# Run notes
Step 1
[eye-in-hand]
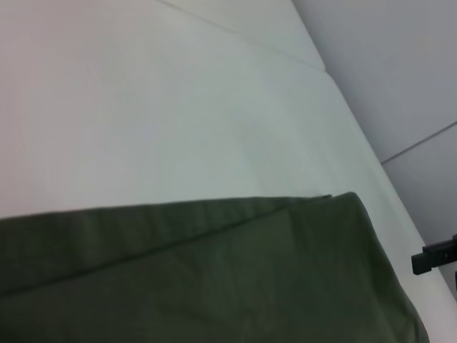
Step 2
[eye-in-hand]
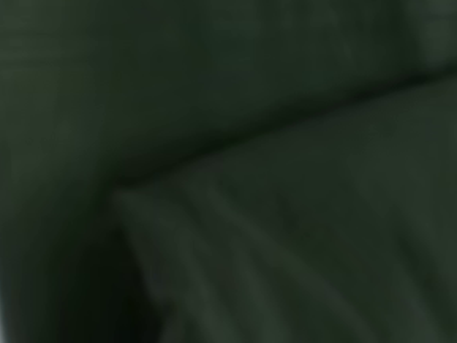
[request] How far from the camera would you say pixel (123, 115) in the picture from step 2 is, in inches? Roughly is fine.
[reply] Depth: 8 in.
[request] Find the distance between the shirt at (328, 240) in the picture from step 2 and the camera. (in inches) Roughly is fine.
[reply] It's roughly 9 in from the lens.
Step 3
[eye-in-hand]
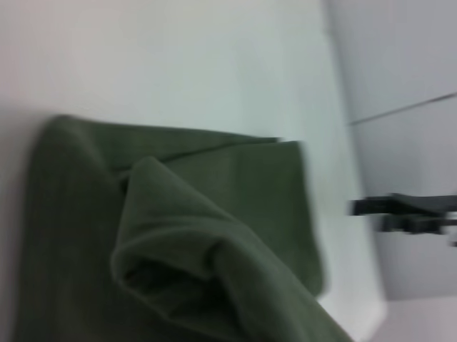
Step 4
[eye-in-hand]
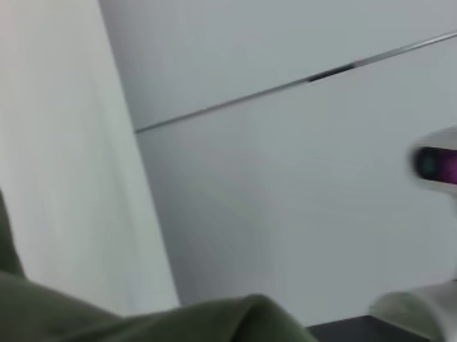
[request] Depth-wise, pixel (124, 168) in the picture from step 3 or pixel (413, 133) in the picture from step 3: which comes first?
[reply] Pixel (124, 168) in the picture from step 3, by the look of it.
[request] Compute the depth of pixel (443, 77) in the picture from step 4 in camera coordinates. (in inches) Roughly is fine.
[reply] It's about 26 in away.
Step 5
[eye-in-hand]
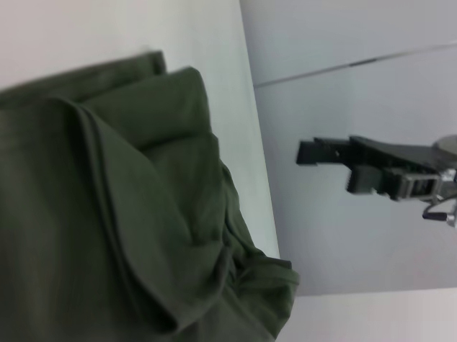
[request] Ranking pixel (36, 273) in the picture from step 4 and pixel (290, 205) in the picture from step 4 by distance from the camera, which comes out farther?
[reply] Looks like pixel (290, 205) in the picture from step 4.
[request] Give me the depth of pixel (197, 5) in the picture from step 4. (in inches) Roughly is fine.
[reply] 27 in or so.
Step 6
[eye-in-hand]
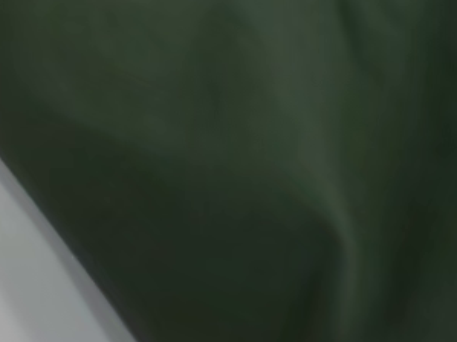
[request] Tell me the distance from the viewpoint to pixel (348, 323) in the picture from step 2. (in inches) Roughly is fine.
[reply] 9 in or so.
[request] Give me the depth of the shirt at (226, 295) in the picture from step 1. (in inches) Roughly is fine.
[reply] Estimated at 15 in.
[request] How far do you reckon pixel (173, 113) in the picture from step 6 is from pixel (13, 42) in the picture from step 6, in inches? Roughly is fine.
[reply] I get 2 in.
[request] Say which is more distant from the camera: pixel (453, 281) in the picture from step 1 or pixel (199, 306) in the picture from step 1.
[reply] I think pixel (453, 281) in the picture from step 1.
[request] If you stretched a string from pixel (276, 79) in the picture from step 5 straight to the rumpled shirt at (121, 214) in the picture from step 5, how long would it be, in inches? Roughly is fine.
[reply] Roughly 22 in in a straight line.
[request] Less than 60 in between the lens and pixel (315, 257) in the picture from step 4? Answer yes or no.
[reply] Yes.
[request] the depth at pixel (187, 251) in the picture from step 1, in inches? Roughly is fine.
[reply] Pixel (187, 251) in the picture from step 1 sits about 14 in away.
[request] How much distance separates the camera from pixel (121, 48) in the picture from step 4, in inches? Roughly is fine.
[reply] Looks like 27 in.
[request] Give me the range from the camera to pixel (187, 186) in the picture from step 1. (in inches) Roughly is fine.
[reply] 16 in from the camera.
